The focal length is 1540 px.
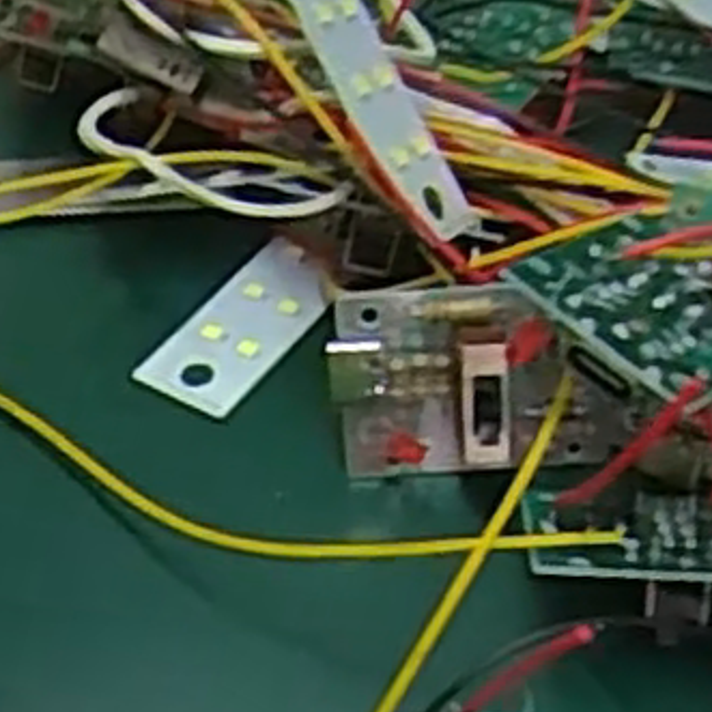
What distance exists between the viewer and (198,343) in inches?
8.87

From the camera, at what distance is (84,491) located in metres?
0.201

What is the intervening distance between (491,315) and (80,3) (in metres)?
0.091

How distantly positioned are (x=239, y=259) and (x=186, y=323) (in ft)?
0.056

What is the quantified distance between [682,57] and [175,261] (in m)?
0.091

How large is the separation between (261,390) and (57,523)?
0.037 meters

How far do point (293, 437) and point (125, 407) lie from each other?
0.085 feet

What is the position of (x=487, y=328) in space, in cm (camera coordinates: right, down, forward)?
(1.7, -0.4, 19.7)

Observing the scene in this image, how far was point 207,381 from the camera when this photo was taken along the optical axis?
0.221 metres

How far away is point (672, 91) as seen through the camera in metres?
0.257

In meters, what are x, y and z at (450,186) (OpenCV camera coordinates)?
(0.013, -0.023, 0.214)

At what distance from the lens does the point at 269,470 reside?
212 millimetres

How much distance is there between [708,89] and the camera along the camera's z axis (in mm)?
255

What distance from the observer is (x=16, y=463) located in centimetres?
20.7

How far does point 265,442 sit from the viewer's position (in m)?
0.215

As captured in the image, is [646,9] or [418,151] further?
[646,9]

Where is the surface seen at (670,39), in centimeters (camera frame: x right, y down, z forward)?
(5.2, -5.2, 25.6)

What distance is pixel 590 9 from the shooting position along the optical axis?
9.87 inches

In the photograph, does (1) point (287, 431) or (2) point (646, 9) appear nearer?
(1) point (287, 431)
